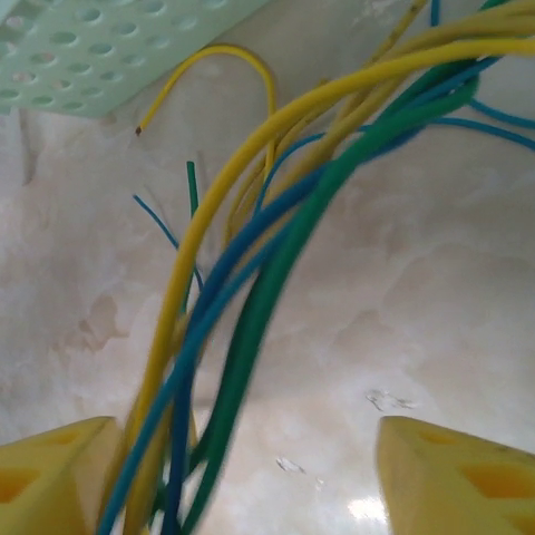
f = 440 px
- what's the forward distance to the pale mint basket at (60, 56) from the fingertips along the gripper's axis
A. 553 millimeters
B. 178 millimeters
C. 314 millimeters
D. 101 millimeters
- D
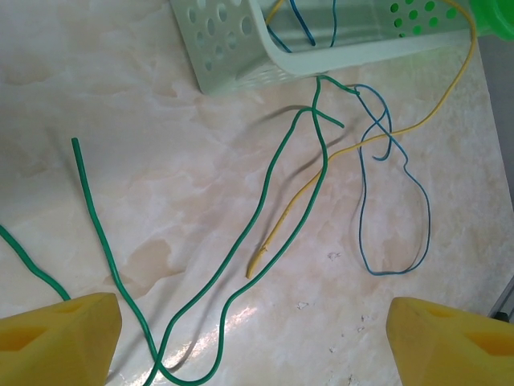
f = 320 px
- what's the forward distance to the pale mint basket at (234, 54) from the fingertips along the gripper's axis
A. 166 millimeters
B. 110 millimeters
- B
